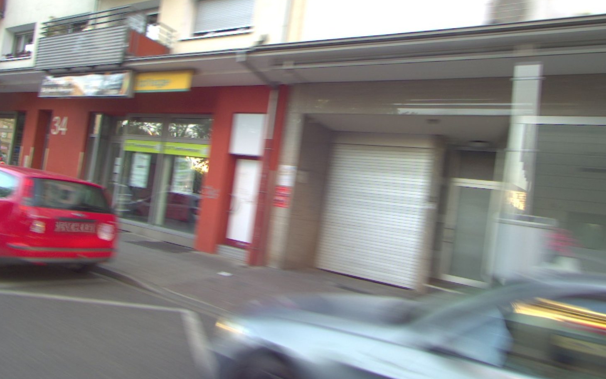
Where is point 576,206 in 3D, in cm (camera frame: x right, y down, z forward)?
(692, 40, 1047)

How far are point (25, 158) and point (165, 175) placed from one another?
6.72 meters

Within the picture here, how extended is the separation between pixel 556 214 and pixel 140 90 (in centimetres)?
1085

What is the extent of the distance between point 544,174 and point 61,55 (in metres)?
13.1

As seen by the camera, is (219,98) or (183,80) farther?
(219,98)

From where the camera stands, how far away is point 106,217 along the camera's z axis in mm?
6056

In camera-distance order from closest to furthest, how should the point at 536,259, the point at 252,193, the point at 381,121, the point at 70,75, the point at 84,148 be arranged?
1. the point at 536,259
2. the point at 381,121
3. the point at 252,193
4. the point at 70,75
5. the point at 84,148

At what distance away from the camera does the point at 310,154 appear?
9189 millimetres

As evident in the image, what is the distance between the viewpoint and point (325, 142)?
967 centimetres

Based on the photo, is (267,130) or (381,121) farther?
(267,130)

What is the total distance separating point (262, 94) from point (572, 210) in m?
8.26

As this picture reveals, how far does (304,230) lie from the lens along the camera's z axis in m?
9.18

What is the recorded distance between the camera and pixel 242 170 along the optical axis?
9605 millimetres

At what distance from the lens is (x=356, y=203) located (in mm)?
9585

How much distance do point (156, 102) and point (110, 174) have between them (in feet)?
10.8

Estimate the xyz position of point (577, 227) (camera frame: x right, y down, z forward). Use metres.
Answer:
(6.90, 0.91, 10.40)

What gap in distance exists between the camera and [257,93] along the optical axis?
920 centimetres

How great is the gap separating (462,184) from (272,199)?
441cm

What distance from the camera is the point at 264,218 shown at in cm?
873

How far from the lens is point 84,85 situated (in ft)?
34.5

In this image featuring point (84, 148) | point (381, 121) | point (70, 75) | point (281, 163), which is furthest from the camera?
point (84, 148)

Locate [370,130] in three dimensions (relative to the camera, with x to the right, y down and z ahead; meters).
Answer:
(1.52, -1.27, 9.28)

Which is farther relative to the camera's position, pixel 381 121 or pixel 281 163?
pixel 281 163
